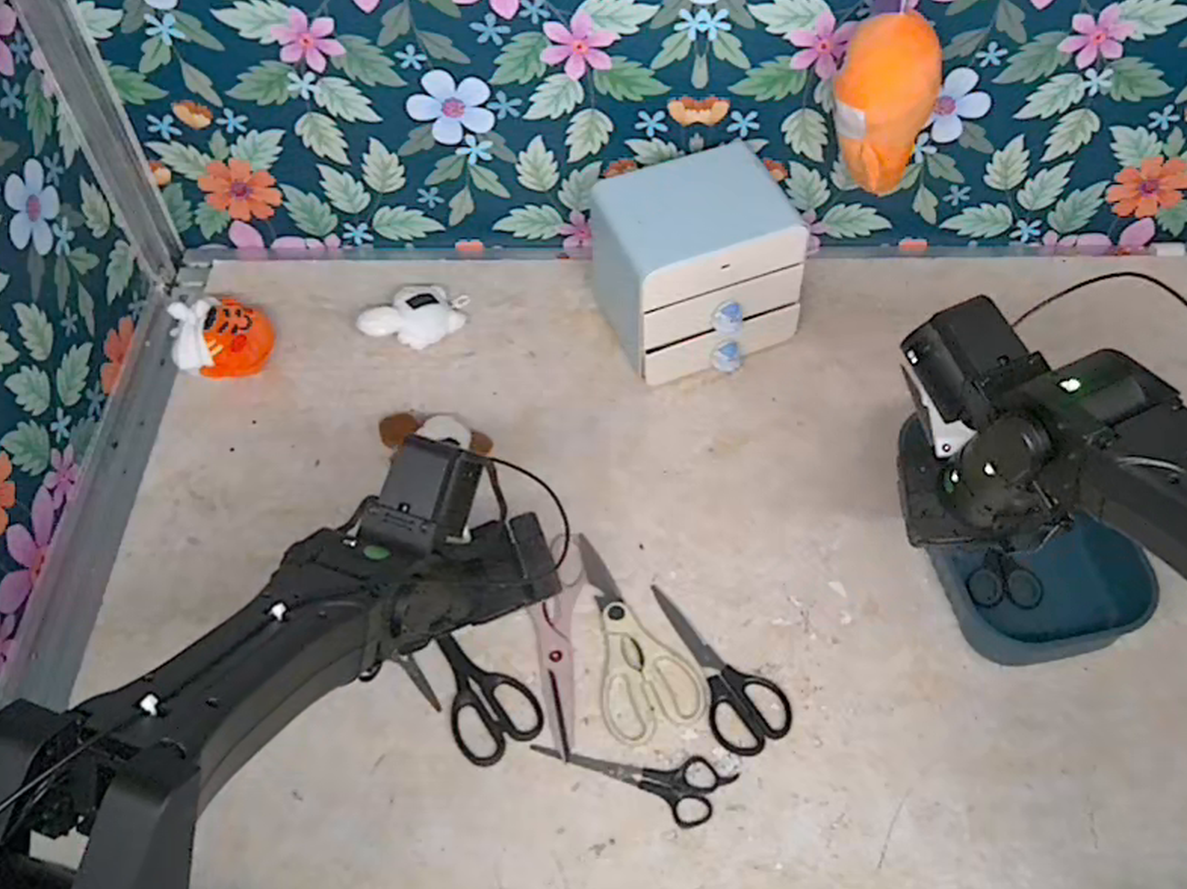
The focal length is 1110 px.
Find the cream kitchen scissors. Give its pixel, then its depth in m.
(643, 675), 0.916 m
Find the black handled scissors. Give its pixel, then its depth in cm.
(747, 712), 90.1 cm
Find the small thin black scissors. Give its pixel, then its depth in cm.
(688, 786), 86.0 cm
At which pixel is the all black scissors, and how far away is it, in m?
(489, 708), 0.902 m
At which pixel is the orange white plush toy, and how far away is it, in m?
(220, 337), 1.082 m
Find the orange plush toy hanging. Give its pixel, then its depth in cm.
(891, 82), 98.3 cm
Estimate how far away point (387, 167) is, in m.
1.176
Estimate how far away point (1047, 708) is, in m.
0.906
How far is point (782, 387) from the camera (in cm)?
112.8
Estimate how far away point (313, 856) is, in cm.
83.7
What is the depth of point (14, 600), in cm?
99.9
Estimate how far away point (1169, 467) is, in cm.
55.2
